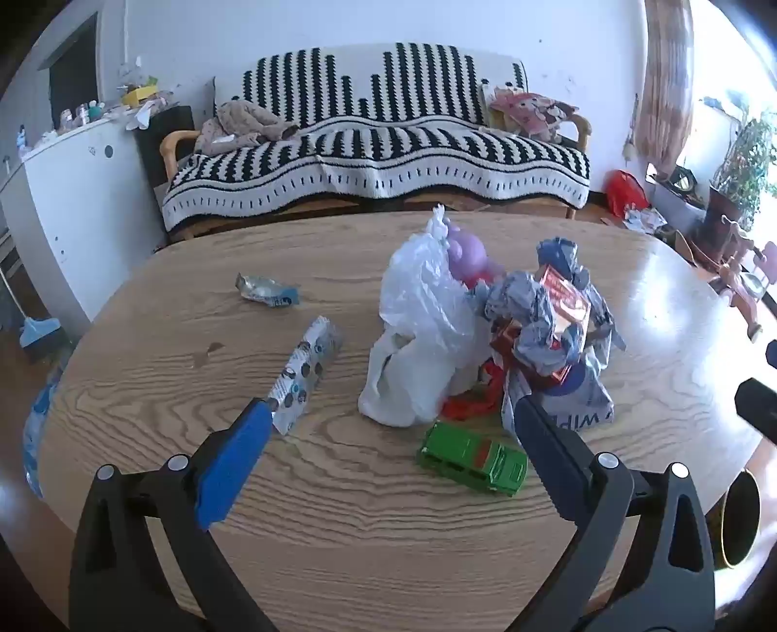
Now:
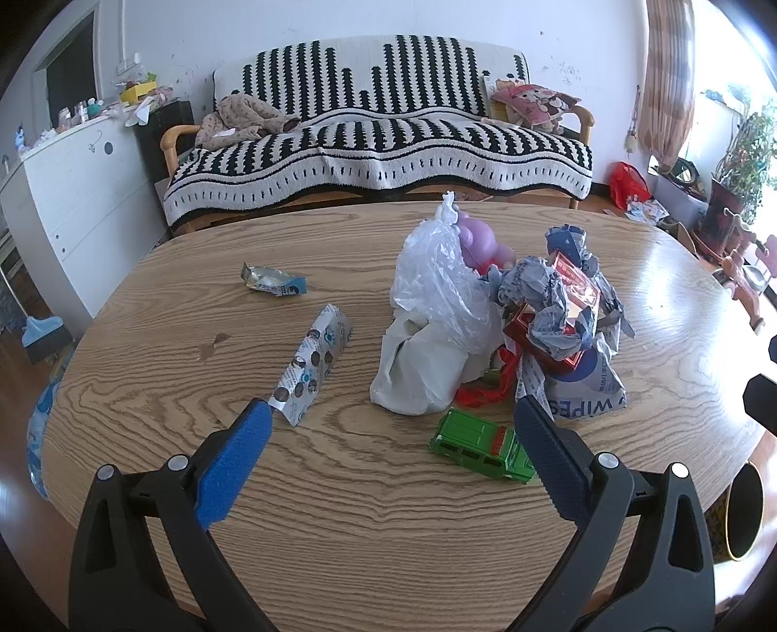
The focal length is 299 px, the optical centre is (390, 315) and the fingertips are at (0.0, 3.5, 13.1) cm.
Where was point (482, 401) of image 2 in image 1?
[469, 414]
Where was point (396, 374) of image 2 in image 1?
[383, 386]
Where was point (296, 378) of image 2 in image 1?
[285, 388]
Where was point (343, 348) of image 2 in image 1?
[333, 359]
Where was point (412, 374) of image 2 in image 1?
[398, 387]
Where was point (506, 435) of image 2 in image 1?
[492, 448]
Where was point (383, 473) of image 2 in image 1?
[369, 483]
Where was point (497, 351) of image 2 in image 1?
[483, 365]
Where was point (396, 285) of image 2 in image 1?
[382, 300]
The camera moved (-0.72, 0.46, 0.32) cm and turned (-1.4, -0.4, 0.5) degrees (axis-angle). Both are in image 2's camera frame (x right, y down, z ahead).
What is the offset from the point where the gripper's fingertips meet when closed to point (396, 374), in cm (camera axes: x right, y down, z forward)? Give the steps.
In image 1: (383, 386)
Lens distortion: small
Corrected for the turn = (383, 386) rotated by (1.4, 0.4, -0.5) degrees = (386, 378)
Disparity in x = 386 - 396 = -10 px
Pixels from centre = 386 - 390 = -4 px
Depth = (focal length * move right - pixels from centre * move ahead) / disparity = (299 * (-0.72) - (-4) * 0.32) / (-10) = (-215.28 - (-1.28)) / (-10) = -214 / (-10) = 21.4 cm
Right of the camera = (x - centre x) * depth / focal length = (396 - 390) * 21.4 / 299 = 0.4 cm
Down from the camera = (y - centre y) * depth / focal length = (374 - 315) * 21.4 / 299 = 4.2 cm
From the fingertips = (right, down, depth) - fingertips = (0.4, 4.2, 21.4) - (0.0, 3.5, 13.1) = (0.4, 0.7, 8.3) cm
Between the fingers? no
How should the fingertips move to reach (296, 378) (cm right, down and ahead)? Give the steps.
In image 1: (285, 388)
Lens distortion: small
Corrected for the turn = (285, 388) rotated by (1.4, 0.4, -0.5) degrees = (289, 381)
Disparity in x = 289 - 296 = -7 px, too small to triangulate
Estimated depth ~ 20.8 cm
Right of the camera ~ -6.9 cm
Down from the camera ~ 4.6 cm
From the fingertips = (right, down, depth) - fingertips = (-6.9, 4.6, 20.8) - (0.0, 3.5, 13.1) = (-6.9, 1.1, 7.7) cm
Between the fingers? no
